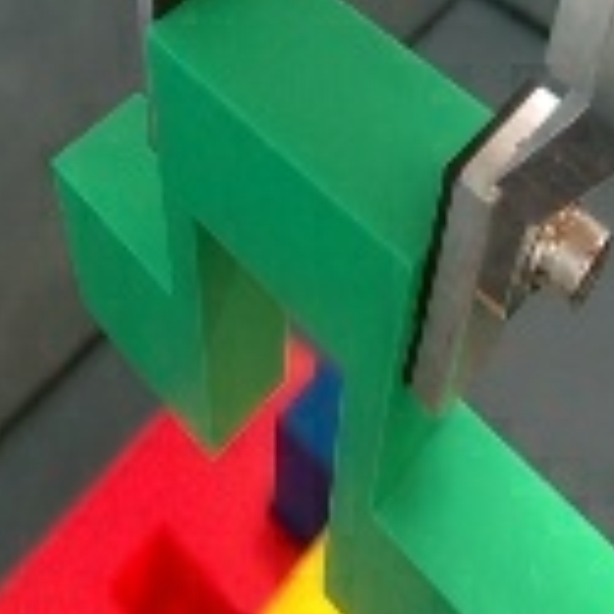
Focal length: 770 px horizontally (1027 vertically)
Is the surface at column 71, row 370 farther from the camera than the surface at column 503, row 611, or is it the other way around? the surface at column 71, row 370
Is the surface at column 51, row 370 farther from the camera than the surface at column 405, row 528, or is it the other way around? the surface at column 51, row 370
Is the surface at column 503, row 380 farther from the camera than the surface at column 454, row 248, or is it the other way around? the surface at column 503, row 380
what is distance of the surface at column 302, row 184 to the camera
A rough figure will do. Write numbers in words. one hundred thirty-one millimetres
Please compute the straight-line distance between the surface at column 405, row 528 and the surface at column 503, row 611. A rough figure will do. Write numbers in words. twenty-three millimetres
